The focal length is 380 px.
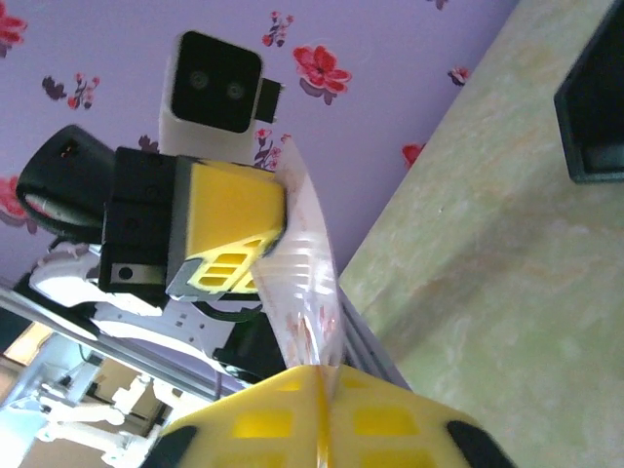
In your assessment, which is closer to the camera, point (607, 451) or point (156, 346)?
point (607, 451)

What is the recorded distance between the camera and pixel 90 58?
641 mm

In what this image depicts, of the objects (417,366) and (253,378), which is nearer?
(417,366)

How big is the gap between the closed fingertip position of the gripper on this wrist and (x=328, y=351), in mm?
8

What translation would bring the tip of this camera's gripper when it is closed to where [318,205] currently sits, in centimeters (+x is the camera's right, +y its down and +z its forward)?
(-0.1, -4.5, 1.5)

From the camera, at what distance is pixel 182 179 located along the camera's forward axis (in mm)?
149

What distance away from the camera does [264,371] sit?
1.295ft

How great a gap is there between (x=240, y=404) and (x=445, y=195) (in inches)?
18.97

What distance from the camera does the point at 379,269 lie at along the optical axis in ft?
1.828

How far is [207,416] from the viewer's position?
0.067 metres

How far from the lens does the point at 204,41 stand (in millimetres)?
175

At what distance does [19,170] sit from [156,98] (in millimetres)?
269

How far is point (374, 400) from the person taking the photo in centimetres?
7.2

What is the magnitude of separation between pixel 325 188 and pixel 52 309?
1.570 feet

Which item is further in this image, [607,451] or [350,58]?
[350,58]

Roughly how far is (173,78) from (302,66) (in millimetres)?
573

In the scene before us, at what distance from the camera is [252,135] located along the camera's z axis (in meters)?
0.200

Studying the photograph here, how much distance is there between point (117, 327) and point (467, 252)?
0.420 m

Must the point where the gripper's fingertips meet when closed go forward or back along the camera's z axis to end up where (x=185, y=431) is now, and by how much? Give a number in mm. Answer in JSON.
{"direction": "back", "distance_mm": 30}

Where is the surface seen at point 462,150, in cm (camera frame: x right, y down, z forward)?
(20.8, -11.8, 53.2)

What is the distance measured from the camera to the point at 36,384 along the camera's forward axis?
79.4 cm

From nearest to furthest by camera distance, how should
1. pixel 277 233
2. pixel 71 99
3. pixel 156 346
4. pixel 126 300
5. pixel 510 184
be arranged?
1. pixel 277 233
2. pixel 126 300
3. pixel 510 184
4. pixel 71 99
5. pixel 156 346

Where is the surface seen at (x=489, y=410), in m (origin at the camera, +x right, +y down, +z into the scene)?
(0.127, 0.128, 0.273)

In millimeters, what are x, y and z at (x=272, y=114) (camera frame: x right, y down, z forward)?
(-23, -66, 207)

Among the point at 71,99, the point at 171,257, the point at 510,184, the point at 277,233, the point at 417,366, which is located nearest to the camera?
the point at 277,233

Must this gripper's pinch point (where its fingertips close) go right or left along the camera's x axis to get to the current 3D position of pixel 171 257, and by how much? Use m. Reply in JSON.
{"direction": "left", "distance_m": 0.061}

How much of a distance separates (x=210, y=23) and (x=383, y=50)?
1.044 feet
